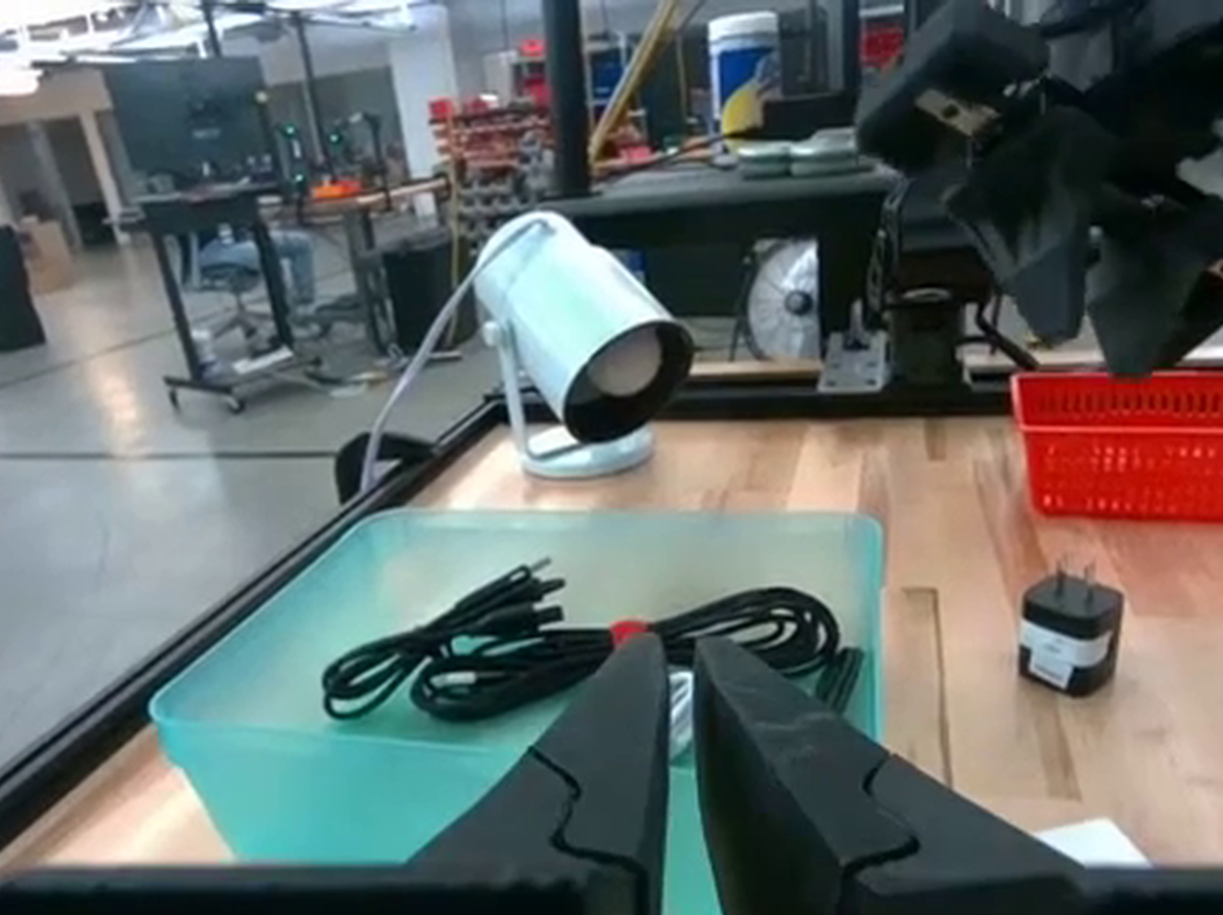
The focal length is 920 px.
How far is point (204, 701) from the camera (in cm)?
38.1
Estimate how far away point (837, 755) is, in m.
0.07
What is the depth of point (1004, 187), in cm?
34.2
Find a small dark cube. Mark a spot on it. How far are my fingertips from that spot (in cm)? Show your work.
Where the fingertips would meet: at (679, 678), depth ≈ 11.0 cm
Small dark cube: at (1069, 634), depth ≈ 40.3 cm
Forward = object depth − fingertip depth = 40.3 − 11.0 = 29.3 cm
Right of the fingertips ≈ 20.0 cm
Down from the fingertips ≈ 3.2 cm
Total distance = √(forward² + right² + down²) = √(29.3² + 20.0² + 3.2²) = 35.6 cm
